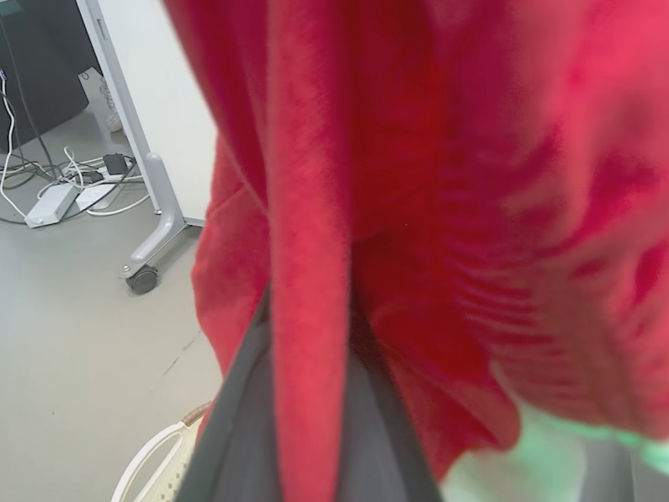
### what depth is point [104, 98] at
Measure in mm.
In camera coordinates, point [104, 98] has a depth of 1622 mm.

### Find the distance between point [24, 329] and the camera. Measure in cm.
Point [24, 329] sits 81.1 cm from the camera.

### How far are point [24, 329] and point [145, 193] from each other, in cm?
The Euclidean distance from point [24, 329] to point [145, 193] measures 52.7 cm.

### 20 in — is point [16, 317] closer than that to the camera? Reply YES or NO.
NO

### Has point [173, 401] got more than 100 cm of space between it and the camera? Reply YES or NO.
NO

